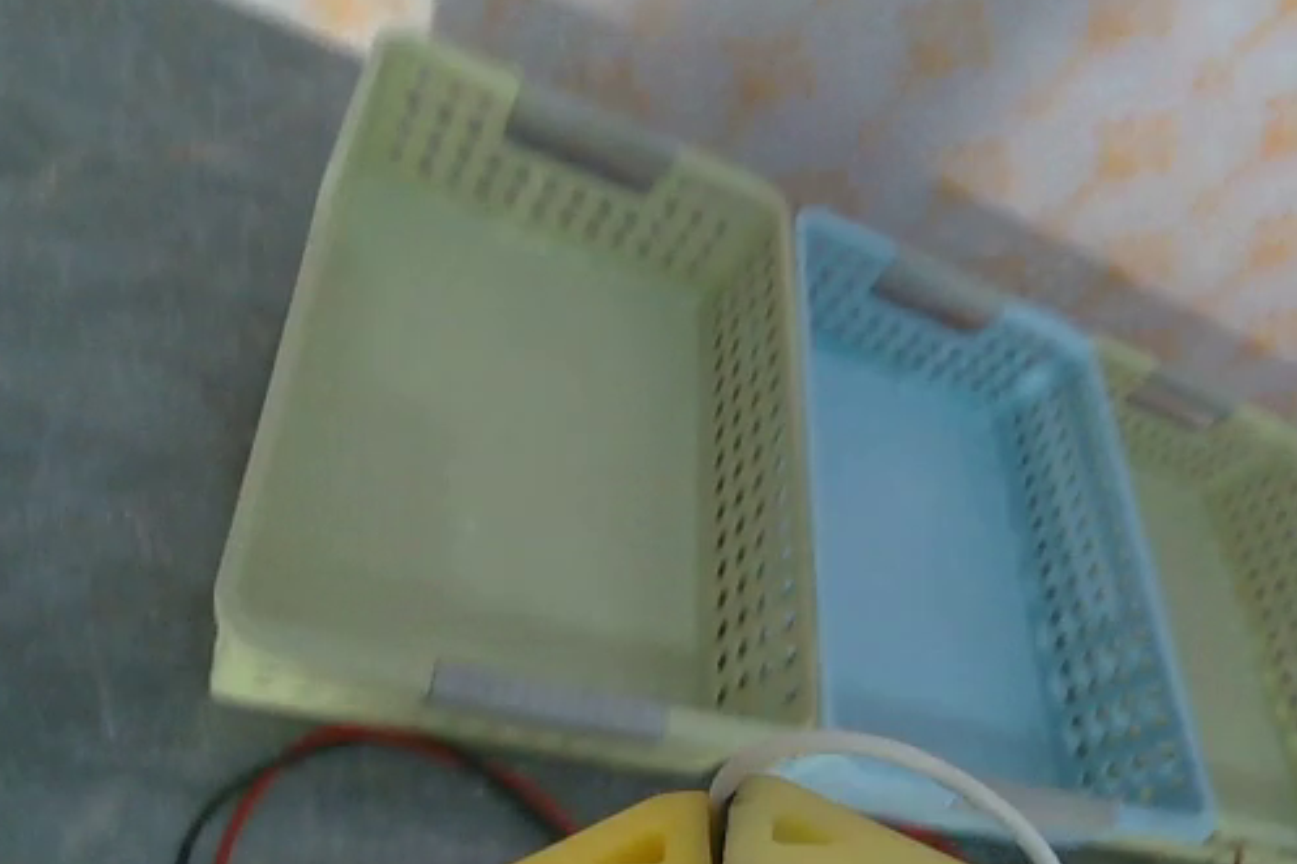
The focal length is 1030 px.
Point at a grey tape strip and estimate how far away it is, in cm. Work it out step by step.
Location: (544, 703)
Endpoints: (431, 681), (664, 727)
Size in pixels = √((664 − 431)² + (727 − 681)²) = 237 px
True size ≈ 7.8 cm
Depth = focal length × true size ÷ size in pixels = 1030 × 7.8 ÷ 237 = 33.9 cm
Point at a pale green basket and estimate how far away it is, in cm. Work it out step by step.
Location: (520, 531)
Endpoints: (276, 364), (800, 443)
Size in pixels = √((800 − 276)² + (443 − 364)²) = 530 px
True size ≈ 21.3 cm
Depth = focal length × true size ÷ size in pixels = 1030 × 21.3 ÷ 530 = 41.4 cm
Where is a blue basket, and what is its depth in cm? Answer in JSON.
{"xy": [990, 599], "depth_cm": 57.1}
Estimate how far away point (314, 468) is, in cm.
40.6
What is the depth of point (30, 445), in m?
0.361
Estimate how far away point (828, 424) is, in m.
0.576
